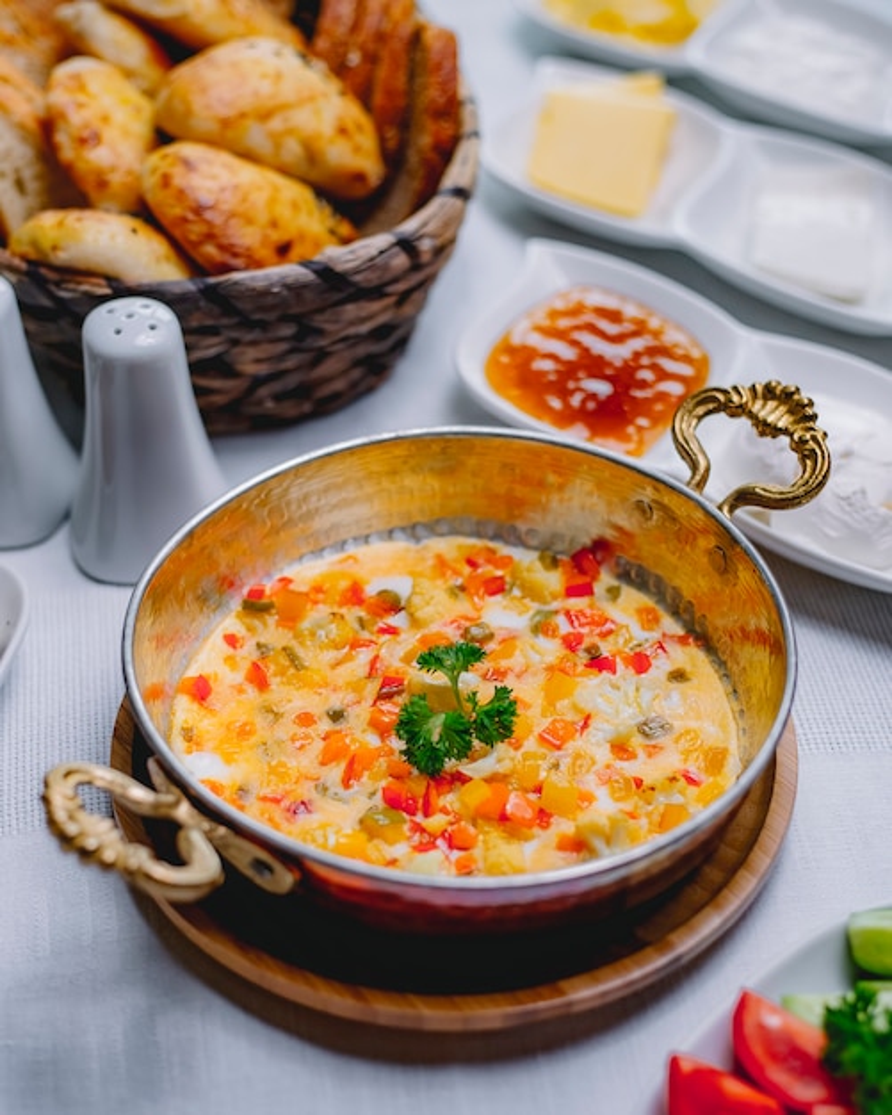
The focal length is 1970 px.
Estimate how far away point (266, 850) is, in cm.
49.0
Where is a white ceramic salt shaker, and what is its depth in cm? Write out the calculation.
Position in the image: (136, 440)
Edge pixels: (129, 583), (143, 298)
Size in the image = √((143 - 129)² + (583 - 298)²) = 285 px
Actual size ≈ 9.0 cm
Distance = focal length × actual size / size in the image = 1970 × 9.0 / 285 = 62.2 cm
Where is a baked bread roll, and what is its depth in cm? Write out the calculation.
Position in the image: (275, 114)
Edge pixels: (170, 72), (383, 162)
Size in the image = √((383 - 170)² + (162 - 72)²) = 231 px
Actual size ≈ 7.9 cm
Distance = focal length × actual size / size in the image = 1970 × 7.9 / 231 = 67.4 cm
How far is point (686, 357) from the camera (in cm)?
71.1
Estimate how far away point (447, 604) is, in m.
0.61
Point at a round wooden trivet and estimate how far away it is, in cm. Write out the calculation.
Position in the image: (474, 962)
Edge pixels: (191, 941), (741, 914)
Size in the image = √((741 - 191)² + (941 - 914)²) = 551 px
Actual size ≈ 14.3 cm
Distance = focal length × actual size / size in the image = 1970 × 14.3 / 551 = 51.1 cm
